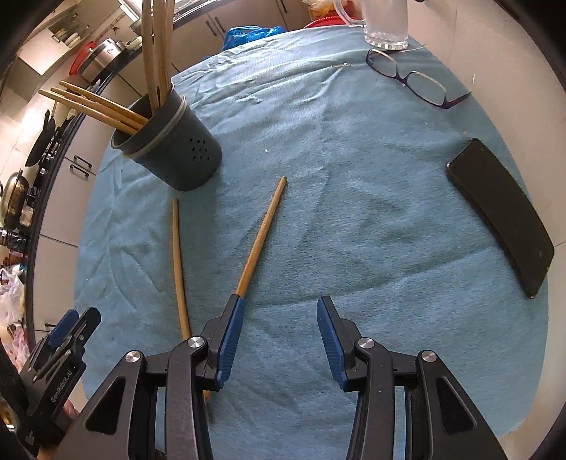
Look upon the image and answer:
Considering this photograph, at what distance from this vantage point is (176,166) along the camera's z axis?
18.2 cm

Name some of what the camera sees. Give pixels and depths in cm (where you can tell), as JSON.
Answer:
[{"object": "clear jug", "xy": [385, 21]}, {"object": "dark grey utensil holder", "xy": [177, 148], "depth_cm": 16.7}, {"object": "black phone", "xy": [502, 216]}, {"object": "blue cloth", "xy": [354, 198], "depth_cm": 17.1}]

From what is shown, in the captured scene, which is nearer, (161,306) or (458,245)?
(458,245)

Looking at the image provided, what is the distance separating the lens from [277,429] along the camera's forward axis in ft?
0.445

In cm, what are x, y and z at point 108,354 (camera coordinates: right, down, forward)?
(-24.5, 15.8, 20.7)

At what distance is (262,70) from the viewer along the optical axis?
0.839 ft

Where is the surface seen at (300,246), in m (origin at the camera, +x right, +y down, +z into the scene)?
(0.017, 0.002, 0.174)

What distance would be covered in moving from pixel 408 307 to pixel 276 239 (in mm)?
120

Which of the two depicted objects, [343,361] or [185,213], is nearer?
[343,361]

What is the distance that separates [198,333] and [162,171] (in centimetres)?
15.8

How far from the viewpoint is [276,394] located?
14.6 cm

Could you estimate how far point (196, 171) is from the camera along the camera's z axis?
0.201m

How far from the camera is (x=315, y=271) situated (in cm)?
16.5

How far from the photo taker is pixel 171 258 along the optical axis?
20.9 centimetres

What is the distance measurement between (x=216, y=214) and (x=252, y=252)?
58 mm

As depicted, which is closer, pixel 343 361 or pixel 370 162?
pixel 343 361

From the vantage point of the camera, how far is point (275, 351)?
0.157m

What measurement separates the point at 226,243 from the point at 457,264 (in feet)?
0.665
